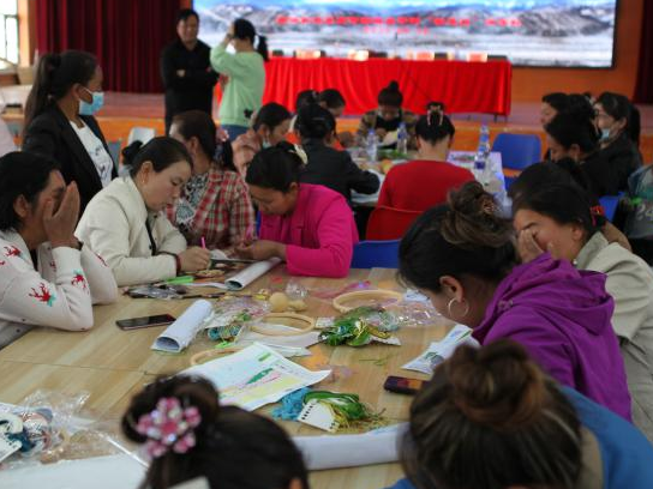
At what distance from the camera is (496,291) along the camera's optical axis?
5.98 feet

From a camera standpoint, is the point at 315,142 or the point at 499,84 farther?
the point at 499,84

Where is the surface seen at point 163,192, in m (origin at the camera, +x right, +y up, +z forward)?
(-0.55, 0.18, 3.03)

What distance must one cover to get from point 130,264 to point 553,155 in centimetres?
266

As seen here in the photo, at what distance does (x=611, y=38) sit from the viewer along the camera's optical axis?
11.9 meters

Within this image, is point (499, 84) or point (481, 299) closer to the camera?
point (481, 299)

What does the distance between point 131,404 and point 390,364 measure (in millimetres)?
1170

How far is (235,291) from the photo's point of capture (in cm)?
280

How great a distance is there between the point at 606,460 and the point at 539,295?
0.57m

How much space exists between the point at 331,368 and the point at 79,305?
0.73 m

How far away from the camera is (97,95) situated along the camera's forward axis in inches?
147

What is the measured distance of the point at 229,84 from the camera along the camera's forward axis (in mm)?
6841

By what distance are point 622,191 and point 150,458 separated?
4759 mm

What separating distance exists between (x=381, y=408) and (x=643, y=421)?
59cm

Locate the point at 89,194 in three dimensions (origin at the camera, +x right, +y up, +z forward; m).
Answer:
(-0.94, 0.20, 3.52)

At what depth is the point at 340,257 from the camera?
3057 mm

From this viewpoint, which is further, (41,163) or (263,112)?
(263,112)

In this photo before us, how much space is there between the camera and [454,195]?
6.25 feet

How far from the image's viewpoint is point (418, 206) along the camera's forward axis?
161 inches

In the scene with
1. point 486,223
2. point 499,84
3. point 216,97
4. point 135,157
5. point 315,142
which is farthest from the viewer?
point 216,97

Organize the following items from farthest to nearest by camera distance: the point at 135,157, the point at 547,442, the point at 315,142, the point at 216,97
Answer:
1. the point at 216,97
2. the point at 315,142
3. the point at 135,157
4. the point at 547,442

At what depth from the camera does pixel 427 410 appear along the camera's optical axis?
43.5 inches

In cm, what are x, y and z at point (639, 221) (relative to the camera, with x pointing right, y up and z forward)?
(164, 12, 484)
